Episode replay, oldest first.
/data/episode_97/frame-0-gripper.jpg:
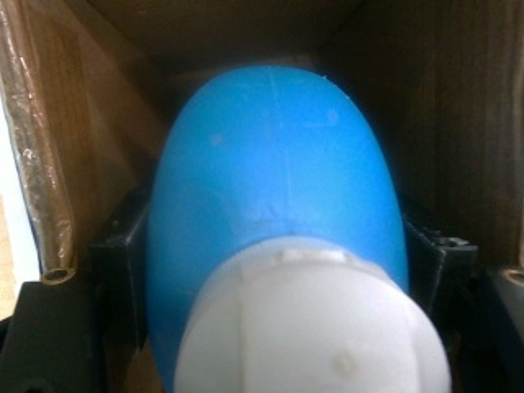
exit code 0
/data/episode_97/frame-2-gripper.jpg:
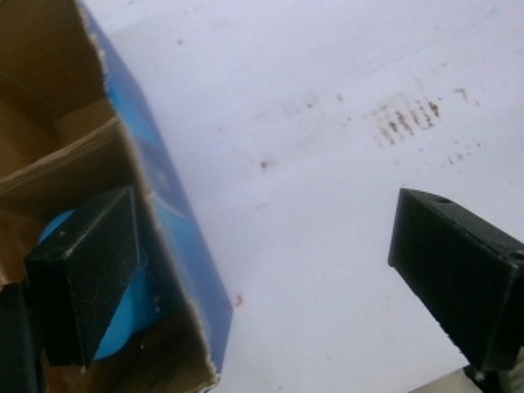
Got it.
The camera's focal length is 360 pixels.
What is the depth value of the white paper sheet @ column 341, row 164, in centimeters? 36.3 cm
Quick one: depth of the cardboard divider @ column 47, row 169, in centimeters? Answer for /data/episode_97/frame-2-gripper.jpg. 19.2 cm
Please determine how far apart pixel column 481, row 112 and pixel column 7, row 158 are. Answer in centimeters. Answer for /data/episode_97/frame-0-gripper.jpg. 27.1 cm
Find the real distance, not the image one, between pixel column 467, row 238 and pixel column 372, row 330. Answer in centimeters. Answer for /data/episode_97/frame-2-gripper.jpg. 30.6 cm
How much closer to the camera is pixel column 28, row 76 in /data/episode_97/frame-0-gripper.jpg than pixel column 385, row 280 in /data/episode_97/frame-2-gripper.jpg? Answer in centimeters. 29.5 cm
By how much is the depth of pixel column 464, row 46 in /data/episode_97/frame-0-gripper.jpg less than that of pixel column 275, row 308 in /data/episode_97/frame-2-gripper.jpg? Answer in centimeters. 26.4 cm
